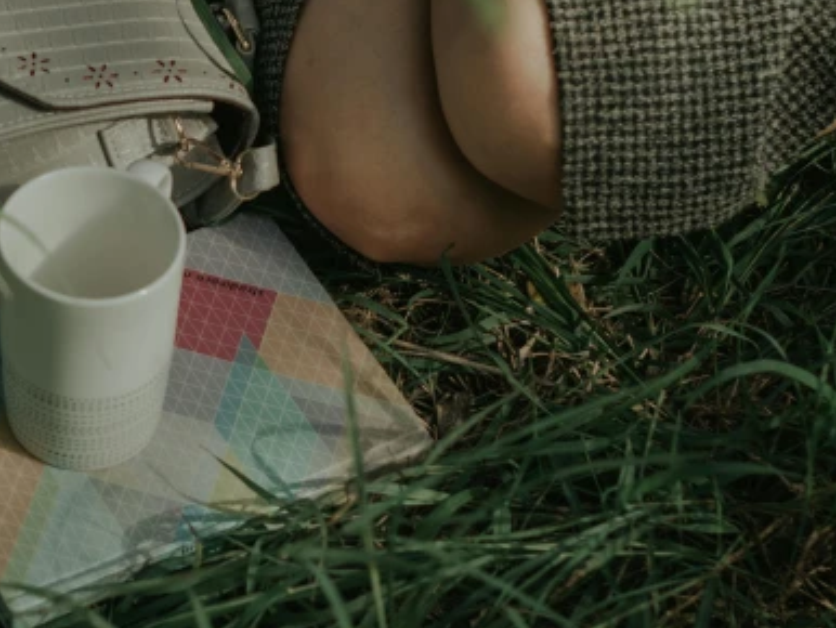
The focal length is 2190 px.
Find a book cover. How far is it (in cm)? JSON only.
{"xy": [198, 455], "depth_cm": 101.2}
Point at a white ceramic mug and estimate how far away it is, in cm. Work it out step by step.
Pixel: (89, 310)
Endpoints: (76, 468), (100, 167)
Size in pixels = √((100 - 76)² + (468 - 167)²) = 302 px
True size ≈ 13.1 cm
Depth = focal length × true size / size in pixels = 2190 × 13.1 / 302 = 95.0 cm
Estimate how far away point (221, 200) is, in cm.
107.5
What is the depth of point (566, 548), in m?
0.946
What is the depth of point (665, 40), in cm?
99.8
